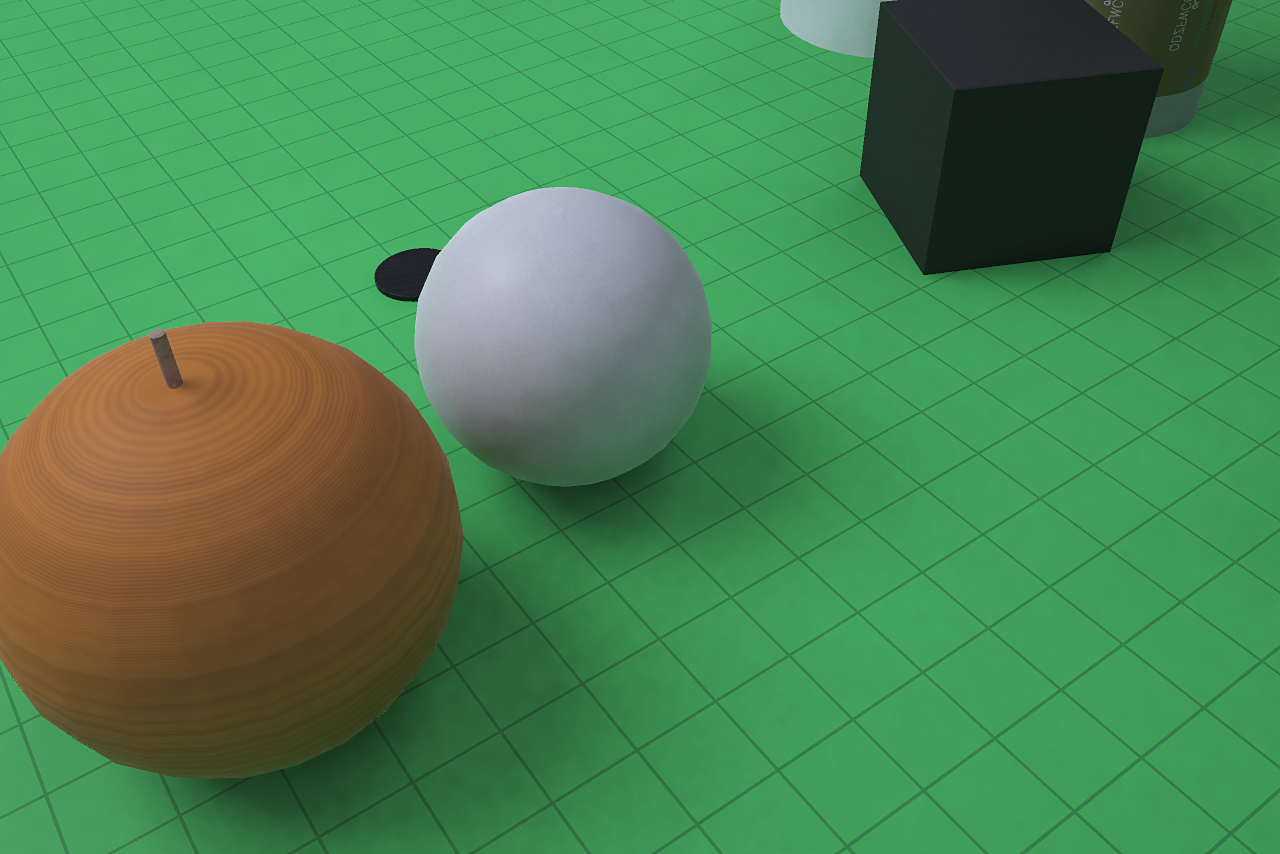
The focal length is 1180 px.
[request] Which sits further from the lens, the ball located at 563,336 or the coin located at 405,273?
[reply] the coin
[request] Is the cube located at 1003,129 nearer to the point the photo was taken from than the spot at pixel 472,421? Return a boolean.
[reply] false
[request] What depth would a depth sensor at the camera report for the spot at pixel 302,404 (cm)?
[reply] 19.2 centimeters
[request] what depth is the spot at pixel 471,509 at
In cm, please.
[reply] 27.4 centimeters
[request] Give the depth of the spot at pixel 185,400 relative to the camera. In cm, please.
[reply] 18.7 centimeters
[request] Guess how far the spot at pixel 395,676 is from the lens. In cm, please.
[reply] 20.1 centimeters
